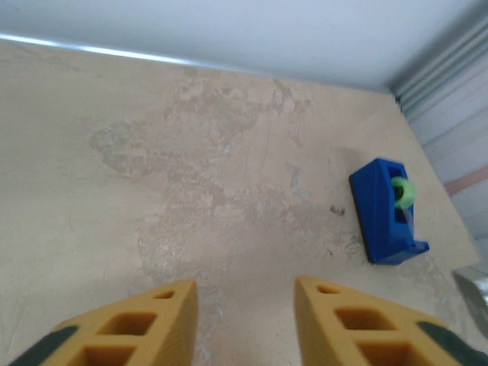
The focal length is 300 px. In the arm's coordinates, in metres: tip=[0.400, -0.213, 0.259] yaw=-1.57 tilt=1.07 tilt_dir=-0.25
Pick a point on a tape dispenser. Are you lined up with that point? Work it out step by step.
Tape dispenser: at (385, 213)
Where the gripper would land if lowered vertically: (137, 339)
Gap right in the image: about 0.311 m
Gap up in the image: about 0.170 m
Image right, in the arm's axes = (cos(yaw), sin(yaw)) = (cos(-1.57), sin(-1.57)) = (0.001, -1.000)
Image up, in the arm's axes = (-sin(yaw), cos(yaw)) = (1.000, 0.001)
Move = gap right * image right + gap up * image up = 0.311 * (0.001, -1.000) + 0.170 * (1.000, 0.001) = (0.170, -0.311) m
Goal = tip + move = (0.400, -0.213) + (0.170, -0.311) = (0.570, -0.524) m
Length of the move = sqrt(0.170^2 + (-0.311)^2) = 0.354 m
Lined up (within 0.02 m)? 0.354 >= 0.02, so no
